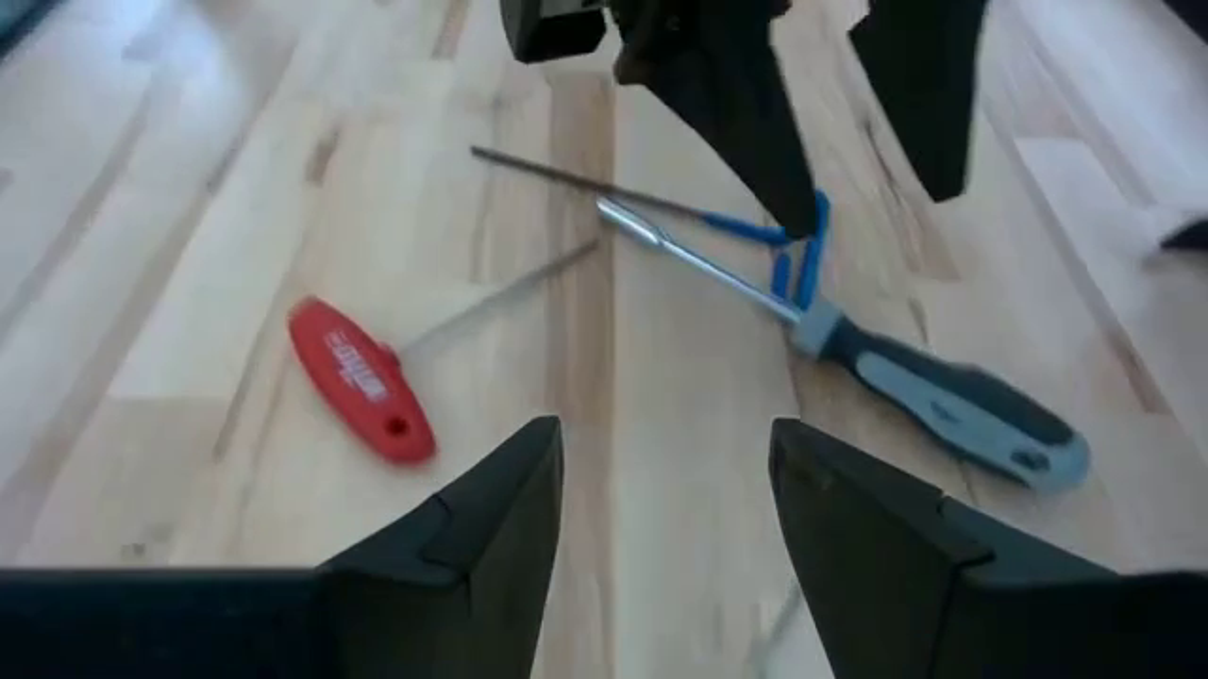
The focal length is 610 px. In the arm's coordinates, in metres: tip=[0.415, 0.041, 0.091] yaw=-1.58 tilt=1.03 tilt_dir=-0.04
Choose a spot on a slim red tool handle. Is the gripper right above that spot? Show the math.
Slim red tool handle: pixel (353, 368)
Where the gripper would land: (631, 595)
Offset right in the image ≈ -0.095 m
Offset up in the image ≈ 0.066 m
Image right, in the arm's axes = (cos(yaw), sin(yaw)) = (cos(-1.58), sin(-1.58)) = (-0.009, -1.000)
Image up, in the arm's axes = (-sin(yaw), cos(yaw)) = (1.000, -0.009)
Move = offset right × image right + offset up × image up = -0.095 × (-0.009, -1.000) + 0.066 × (1.000, -0.009) = (0.067, 0.094) m
Target = tip + move = (0.415, 0.041) + (0.067, 0.094) = (0.482, 0.135) m
Length of the move = √(0.067² + 0.094²) = 0.115 m
Lined up (within 0.02 m)? 0.115 ≥ 0.02, so no
